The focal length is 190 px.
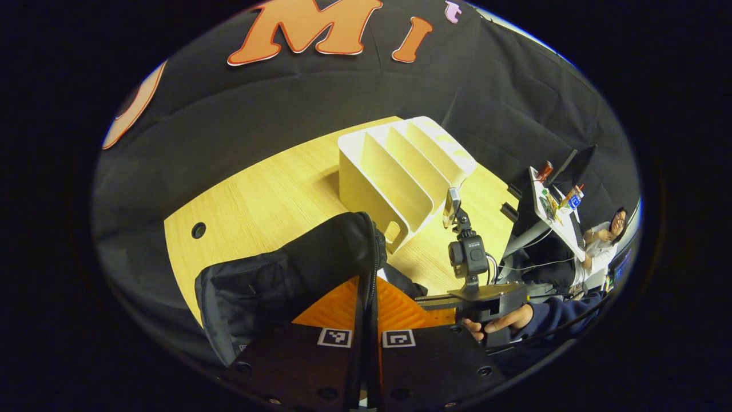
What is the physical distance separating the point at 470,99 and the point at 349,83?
82.0 centimetres

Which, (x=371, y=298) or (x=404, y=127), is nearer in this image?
(x=371, y=298)

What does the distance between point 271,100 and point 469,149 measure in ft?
3.64

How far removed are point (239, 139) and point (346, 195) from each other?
0.38m

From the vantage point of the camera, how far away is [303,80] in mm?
374

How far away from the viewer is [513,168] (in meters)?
1.02

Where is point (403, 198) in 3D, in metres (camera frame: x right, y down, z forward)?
(0.090, -0.028, 0.418)

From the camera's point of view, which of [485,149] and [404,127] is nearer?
[404,127]

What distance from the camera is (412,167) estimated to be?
45.3 centimetres

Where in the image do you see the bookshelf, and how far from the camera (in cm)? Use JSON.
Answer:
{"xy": [400, 171], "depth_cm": 37.8}

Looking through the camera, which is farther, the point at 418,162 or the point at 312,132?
the point at 312,132

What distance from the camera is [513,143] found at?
818mm

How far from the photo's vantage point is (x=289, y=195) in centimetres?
48.4

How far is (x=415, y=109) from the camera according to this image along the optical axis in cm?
86.6

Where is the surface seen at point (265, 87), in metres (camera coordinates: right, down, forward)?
(-0.257, -0.358, 0.319)

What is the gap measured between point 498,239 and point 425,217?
1.108 feet

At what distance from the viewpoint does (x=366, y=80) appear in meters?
0.51

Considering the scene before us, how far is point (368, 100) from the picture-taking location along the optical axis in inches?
24.27
